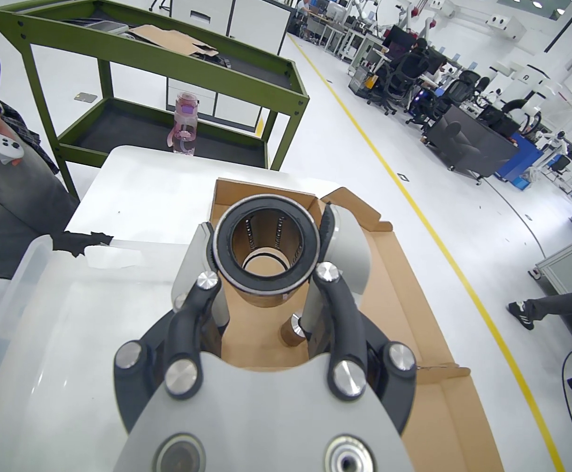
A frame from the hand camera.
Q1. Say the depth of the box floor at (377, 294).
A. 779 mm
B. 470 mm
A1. B.

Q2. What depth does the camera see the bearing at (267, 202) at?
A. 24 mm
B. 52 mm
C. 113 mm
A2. C.

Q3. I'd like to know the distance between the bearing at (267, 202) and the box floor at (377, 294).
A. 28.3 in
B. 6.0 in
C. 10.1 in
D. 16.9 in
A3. D.

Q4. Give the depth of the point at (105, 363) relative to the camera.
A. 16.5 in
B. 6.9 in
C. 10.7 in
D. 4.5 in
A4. C.

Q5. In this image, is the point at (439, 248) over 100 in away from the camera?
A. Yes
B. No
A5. B.

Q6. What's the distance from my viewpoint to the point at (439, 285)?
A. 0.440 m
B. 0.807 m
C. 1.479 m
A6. C.

